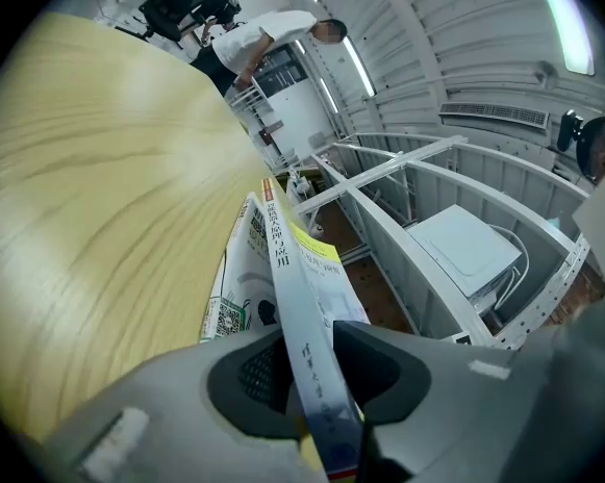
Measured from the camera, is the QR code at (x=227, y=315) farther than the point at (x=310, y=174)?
no
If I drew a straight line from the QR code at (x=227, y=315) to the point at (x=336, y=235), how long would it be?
5.2 ft
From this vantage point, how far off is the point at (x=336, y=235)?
5.4 ft
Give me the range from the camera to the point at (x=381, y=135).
5.0 ft
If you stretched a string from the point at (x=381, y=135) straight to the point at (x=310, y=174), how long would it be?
5.0 ft
